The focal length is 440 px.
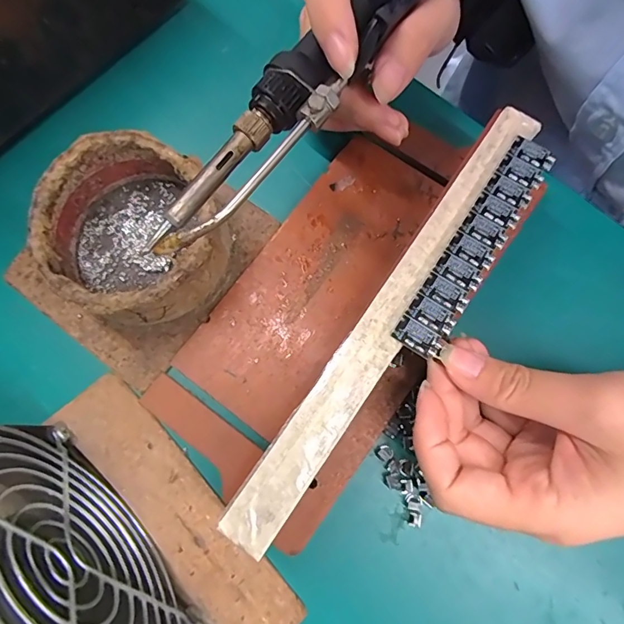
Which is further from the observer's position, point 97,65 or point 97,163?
point 97,65

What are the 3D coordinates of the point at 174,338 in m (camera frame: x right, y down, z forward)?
(-0.069, 0.013, 0.220)

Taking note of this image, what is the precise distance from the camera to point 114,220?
0.232m

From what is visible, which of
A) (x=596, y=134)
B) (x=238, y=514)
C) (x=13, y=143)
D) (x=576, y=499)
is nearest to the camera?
(x=576, y=499)

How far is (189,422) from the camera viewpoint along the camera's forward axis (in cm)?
20.8

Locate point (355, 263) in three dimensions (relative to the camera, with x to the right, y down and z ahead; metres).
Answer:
(0.022, -0.024, 0.222)

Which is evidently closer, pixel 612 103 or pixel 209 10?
pixel 612 103

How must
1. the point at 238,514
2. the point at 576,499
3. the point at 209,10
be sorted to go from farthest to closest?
the point at 209,10 > the point at 238,514 > the point at 576,499

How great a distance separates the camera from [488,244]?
18.7cm

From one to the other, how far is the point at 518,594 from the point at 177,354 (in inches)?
7.45

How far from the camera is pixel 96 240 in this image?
23.1 centimetres

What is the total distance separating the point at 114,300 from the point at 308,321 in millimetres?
87

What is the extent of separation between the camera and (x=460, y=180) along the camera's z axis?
19.6cm

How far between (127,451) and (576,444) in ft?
0.618

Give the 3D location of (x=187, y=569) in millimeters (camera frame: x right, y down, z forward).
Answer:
(-55, 114, 196)

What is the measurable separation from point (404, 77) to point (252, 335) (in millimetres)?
132

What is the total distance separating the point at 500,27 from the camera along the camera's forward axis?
9.71 inches

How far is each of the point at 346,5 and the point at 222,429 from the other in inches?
7.07

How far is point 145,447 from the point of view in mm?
209

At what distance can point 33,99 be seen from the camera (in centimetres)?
23.5

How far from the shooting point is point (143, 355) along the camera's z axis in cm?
21.9

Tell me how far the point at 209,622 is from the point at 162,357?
4.66 inches

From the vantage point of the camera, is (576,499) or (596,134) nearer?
(576,499)
